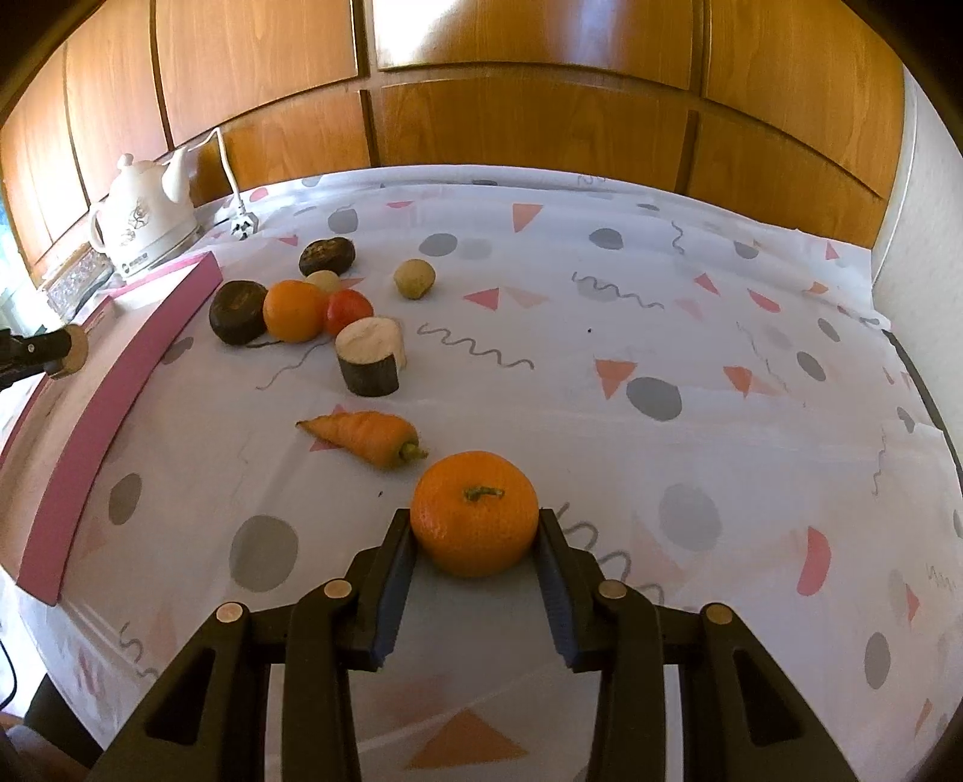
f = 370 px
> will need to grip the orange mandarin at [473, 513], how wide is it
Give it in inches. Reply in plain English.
The orange mandarin at [473, 513] is approximately 1.5 inches in width.
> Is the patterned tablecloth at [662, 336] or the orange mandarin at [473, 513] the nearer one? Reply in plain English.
In the depth comparison of the patterned tablecloth at [662, 336] and the orange mandarin at [473, 513], the closer one is the orange mandarin.
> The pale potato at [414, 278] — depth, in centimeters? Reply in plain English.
The pale potato at [414, 278] is at a depth of 21.4 centimeters.
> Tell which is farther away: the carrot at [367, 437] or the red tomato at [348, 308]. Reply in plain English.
Seen from the camera, of the carrot at [367, 437] and the red tomato at [348, 308] the further one is the red tomato.
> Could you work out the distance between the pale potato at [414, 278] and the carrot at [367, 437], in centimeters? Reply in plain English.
Between the pale potato at [414, 278] and the carrot at [367, 437], the distance is 12.1 centimeters.
